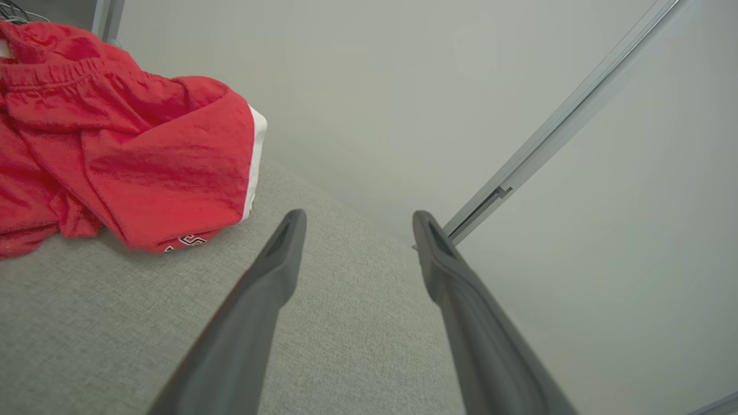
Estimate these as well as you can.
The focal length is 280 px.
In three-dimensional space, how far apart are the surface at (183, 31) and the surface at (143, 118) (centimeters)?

61.6

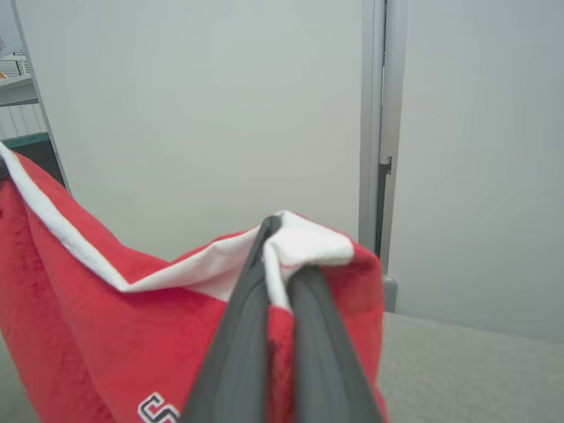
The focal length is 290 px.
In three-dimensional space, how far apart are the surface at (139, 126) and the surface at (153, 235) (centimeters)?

33.0

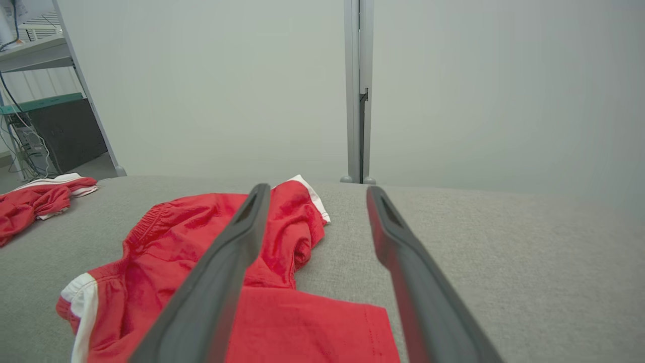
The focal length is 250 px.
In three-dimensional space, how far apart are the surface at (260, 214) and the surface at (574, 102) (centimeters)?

77.0

